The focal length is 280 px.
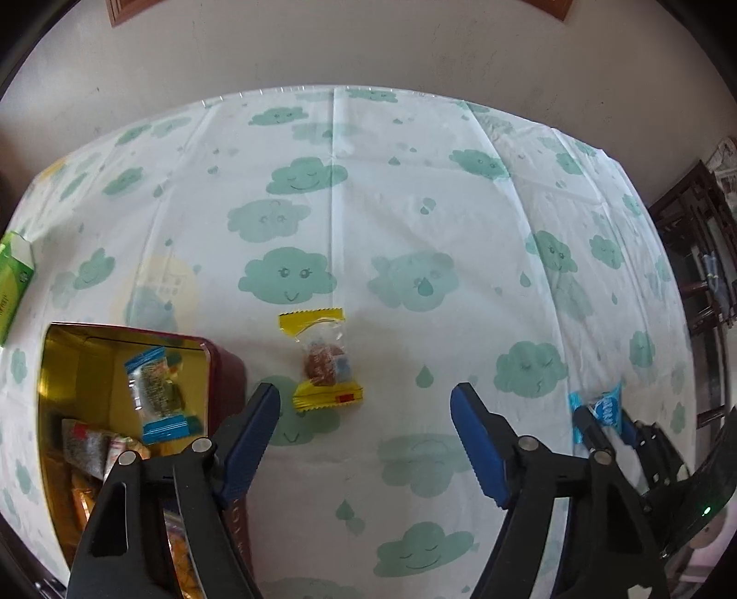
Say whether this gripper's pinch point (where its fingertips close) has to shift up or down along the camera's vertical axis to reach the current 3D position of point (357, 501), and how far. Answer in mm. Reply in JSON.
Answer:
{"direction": "down", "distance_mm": 81}

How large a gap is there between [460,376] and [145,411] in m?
0.209

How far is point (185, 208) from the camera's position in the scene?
20.3 centimetres

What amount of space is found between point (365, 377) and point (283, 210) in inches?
5.60

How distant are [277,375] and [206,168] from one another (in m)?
0.214

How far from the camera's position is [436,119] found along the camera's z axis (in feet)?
0.898

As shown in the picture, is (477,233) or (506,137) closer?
(477,233)

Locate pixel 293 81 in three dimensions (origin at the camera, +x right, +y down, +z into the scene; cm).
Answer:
(-25.2, -79.7, 71.1)

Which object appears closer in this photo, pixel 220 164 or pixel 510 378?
pixel 510 378

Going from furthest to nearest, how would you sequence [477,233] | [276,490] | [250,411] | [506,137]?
1. [506,137]
2. [477,233]
3. [276,490]
4. [250,411]

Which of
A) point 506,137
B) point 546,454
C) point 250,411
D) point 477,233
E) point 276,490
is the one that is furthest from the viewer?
point 506,137

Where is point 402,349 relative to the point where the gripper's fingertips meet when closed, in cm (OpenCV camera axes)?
(2.3, -1.2, 5.1)

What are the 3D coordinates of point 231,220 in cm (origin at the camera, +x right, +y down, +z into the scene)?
(-10.9, -7.4, 20.2)

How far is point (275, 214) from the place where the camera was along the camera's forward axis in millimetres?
207

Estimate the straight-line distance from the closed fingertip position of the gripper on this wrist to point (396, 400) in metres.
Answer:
0.048

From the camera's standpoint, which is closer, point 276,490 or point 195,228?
point 276,490

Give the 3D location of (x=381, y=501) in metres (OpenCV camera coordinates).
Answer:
(0.009, 0.117, 0.148)

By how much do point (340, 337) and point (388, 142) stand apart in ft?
0.672

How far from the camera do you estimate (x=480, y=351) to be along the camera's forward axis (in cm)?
18.5

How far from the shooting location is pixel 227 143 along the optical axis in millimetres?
233

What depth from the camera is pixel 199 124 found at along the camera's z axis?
0.246 meters

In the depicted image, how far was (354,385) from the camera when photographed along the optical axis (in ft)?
0.530

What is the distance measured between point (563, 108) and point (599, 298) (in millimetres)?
1157

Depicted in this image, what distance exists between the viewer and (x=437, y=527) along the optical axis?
0.470 feet

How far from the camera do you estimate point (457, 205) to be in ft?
0.743

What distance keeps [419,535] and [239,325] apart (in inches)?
7.27

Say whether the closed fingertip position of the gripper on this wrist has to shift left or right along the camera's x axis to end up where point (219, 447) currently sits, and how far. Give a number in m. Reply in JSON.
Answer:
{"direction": "left", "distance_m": 0.044}
